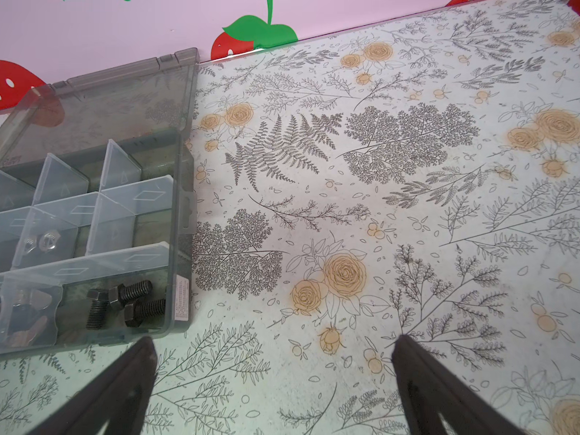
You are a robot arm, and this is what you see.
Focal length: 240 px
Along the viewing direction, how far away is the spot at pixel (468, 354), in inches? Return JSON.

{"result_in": 8.1}

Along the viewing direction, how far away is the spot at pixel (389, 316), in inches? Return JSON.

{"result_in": 8.7}

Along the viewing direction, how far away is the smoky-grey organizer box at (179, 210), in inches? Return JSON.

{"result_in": 8.7}

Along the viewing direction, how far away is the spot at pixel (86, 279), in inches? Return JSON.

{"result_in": 9.7}

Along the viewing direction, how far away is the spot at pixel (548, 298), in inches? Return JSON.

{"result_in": 8.5}

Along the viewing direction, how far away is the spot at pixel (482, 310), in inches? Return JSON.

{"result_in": 8.5}

